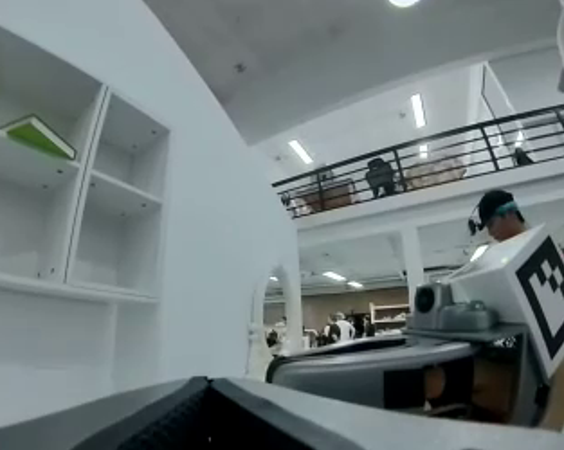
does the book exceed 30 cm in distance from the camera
yes

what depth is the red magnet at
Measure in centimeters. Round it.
no red magnet in this image

